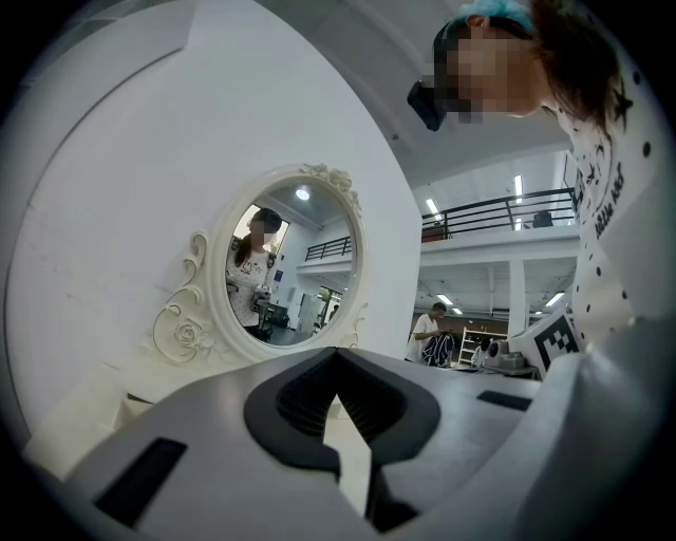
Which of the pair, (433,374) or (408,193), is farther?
(408,193)

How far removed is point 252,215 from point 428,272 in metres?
3.758

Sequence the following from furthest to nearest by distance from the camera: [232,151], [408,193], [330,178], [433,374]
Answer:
[408,193] → [330,178] → [232,151] → [433,374]

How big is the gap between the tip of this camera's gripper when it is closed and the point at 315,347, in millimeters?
449

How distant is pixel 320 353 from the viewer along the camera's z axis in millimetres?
100

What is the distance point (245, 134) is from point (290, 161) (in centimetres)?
18.1

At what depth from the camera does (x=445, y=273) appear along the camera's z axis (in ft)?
10.444

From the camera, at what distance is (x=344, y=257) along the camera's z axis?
638 millimetres

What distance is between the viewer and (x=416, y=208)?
1.208m

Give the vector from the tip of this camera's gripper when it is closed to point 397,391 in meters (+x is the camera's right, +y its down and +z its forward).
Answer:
(0.018, -0.001, -0.052)

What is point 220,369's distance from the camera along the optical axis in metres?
0.311

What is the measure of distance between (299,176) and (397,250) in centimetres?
67.2

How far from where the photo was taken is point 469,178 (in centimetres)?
298.2

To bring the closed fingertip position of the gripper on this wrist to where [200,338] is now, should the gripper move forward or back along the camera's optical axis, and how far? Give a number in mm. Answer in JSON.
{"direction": "forward", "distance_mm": 178}

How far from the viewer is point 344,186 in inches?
22.31

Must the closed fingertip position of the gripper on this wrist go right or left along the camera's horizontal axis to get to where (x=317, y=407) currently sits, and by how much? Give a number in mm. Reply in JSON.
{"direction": "left", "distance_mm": 21}

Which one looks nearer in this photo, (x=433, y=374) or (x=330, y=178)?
(x=433, y=374)

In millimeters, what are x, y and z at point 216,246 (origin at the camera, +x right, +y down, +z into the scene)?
(-281, -58, 315)

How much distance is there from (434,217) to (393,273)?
336.3 centimetres

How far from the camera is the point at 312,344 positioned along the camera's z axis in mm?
507

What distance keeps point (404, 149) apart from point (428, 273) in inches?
130.15

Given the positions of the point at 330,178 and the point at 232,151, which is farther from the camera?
the point at 330,178

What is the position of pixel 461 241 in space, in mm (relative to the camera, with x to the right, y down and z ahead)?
(2146, -532, 2353)

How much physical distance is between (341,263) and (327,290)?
121mm

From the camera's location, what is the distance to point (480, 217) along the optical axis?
248.8 centimetres

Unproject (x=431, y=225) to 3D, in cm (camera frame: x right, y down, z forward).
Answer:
(218.1, -108.1, 333.0)

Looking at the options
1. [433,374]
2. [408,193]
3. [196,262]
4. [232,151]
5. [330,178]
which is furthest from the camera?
[408,193]
